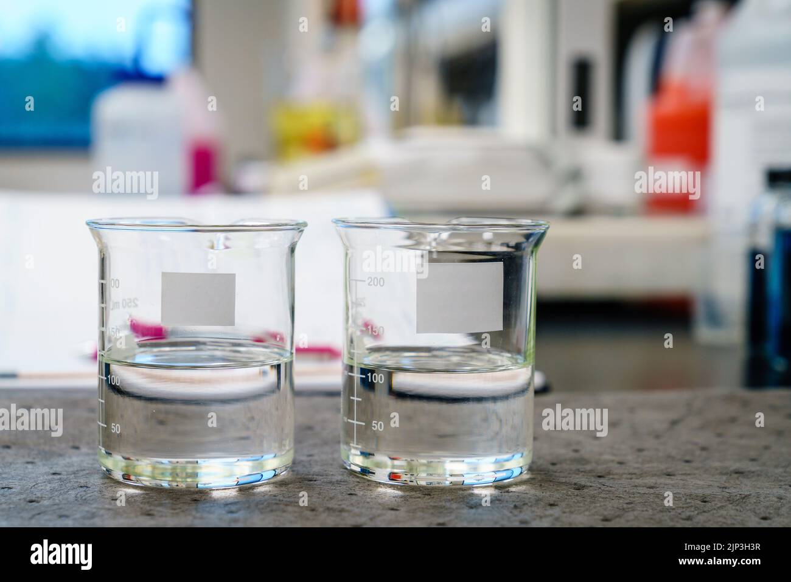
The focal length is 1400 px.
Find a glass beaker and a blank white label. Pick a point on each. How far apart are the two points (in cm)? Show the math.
Glass beaker: pixel (196, 351), depth ≈ 49.9 cm
Blank white label: pixel (460, 298), depth ≈ 49.1 cm
Gap in the image plane ≈ 9.6 cm
Depth gap = 49.9 − 49.1 = 0.8 cm
Total distance = √(gap in the image plane² + depth gap²) = √(9.6² + 0.8²) = 9.6 cm
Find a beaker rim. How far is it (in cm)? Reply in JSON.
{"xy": [195, 224], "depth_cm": 48.9}
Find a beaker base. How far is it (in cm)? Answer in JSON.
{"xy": [195, 471], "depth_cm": 48.7}
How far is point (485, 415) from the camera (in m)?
0.490
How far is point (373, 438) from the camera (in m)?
0.498
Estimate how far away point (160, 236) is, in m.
0.492
